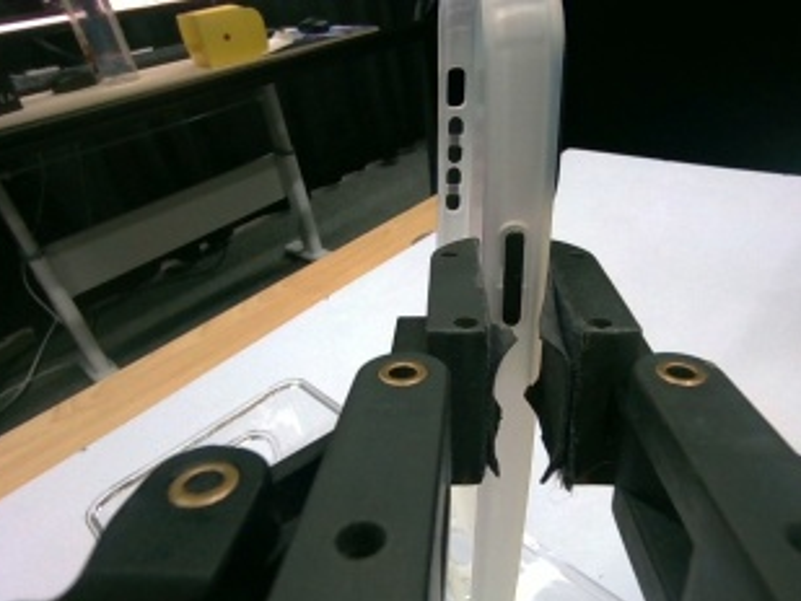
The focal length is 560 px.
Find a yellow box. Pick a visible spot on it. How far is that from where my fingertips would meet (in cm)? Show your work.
Where the fingertips would meet: at (520, 343), depth ≈ 11.2 cm
Yellow box: at (224, 32), depth ≈ 116.3 cm
Forward = object depth - fingertip depth = 116.3 - 11.2 = 105.1 cm
Right of the fingertips ≈ -51.6 cm
Down from the fingertips ≈ -58.6 cm
Distance = √(forward² + right² + down²) = √(105.1² + (-51.6)² + (-58.6)²) = 130.9 cm
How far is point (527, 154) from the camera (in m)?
0.08
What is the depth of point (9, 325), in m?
1.43
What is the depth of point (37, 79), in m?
1.16
